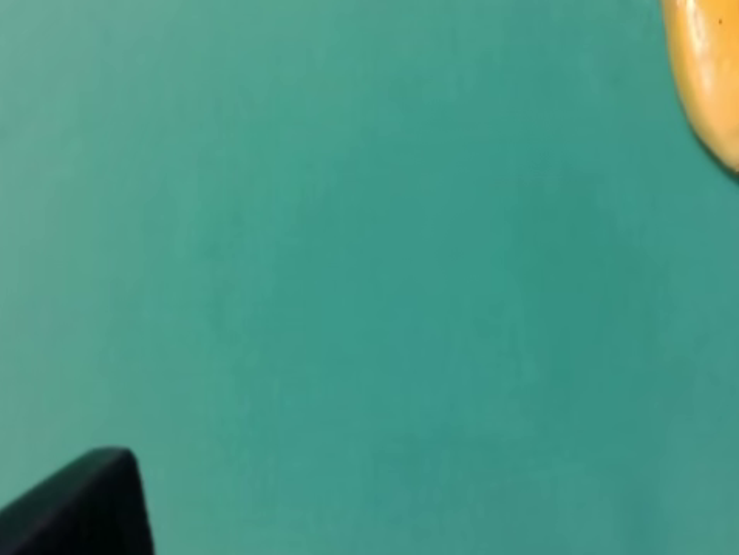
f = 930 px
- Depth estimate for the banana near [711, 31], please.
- The camera is 35.4 cm from the banana near [711, 31].
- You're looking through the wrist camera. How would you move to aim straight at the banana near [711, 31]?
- It needs 7.9 cm to the right and 2.2 cm up.
